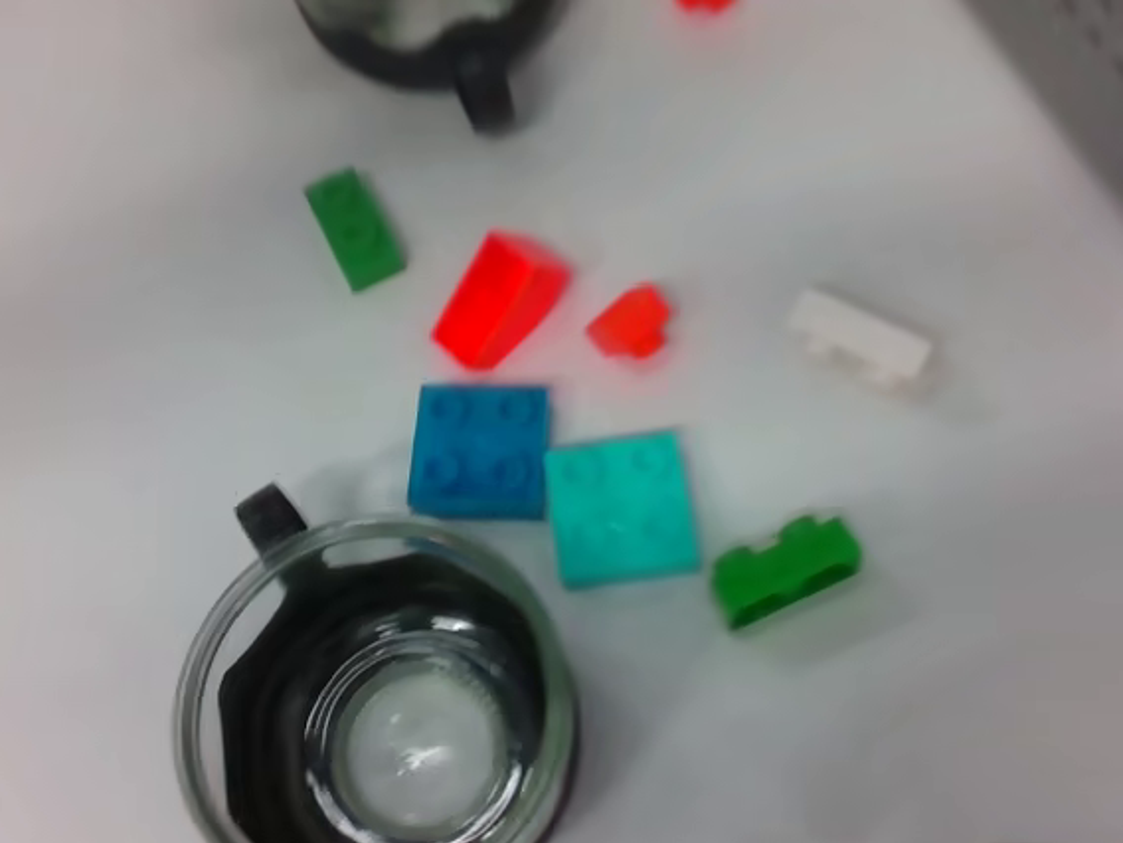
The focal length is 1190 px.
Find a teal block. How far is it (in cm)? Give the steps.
Pixel: (619, 499)
Opposite edges: (610, 439), (633, 578)
Size in pixels = √((633 − 610)² + (578 − 439)²) = 141 px
True size ≈ 3.4 cm
Distance from the camera = focal length × true size ÷ size in pixels = 1190 × 3.4 ÷ 141 = 28.7 cm
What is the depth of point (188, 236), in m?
0.335
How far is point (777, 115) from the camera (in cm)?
31.8
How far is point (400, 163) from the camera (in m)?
0.333
